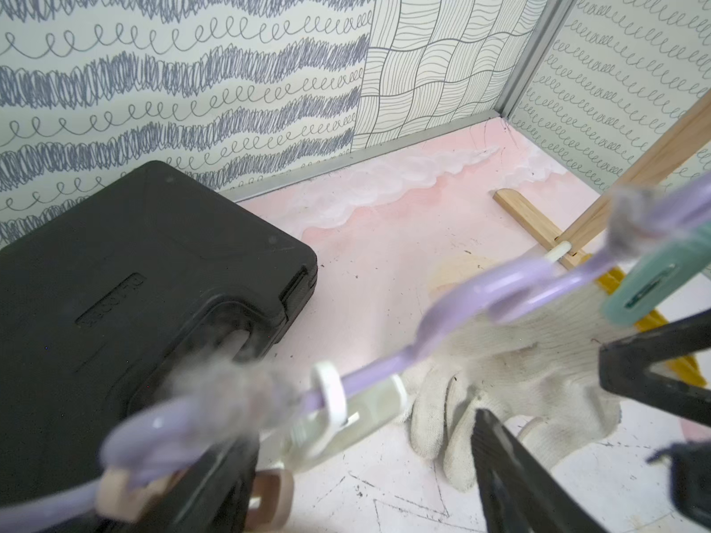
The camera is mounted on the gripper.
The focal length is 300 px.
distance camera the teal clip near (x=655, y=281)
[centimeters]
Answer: 12.8 centimeters
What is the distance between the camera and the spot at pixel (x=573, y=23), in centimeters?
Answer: 49.2 centimeters
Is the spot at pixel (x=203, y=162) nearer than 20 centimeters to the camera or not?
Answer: no
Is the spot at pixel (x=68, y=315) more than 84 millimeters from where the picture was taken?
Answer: yes
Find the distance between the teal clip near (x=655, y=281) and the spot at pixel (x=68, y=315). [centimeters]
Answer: 32.3 centimeters
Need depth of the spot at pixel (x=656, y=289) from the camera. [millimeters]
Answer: 128 millimeters
